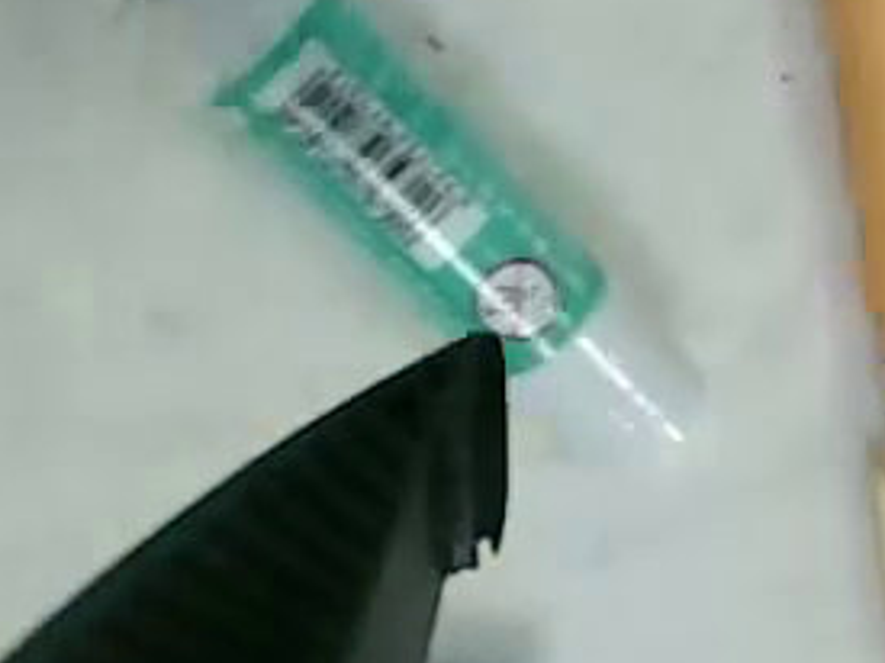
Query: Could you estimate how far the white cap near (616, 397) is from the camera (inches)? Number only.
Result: 7.6
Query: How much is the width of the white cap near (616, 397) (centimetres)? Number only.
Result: 2.0
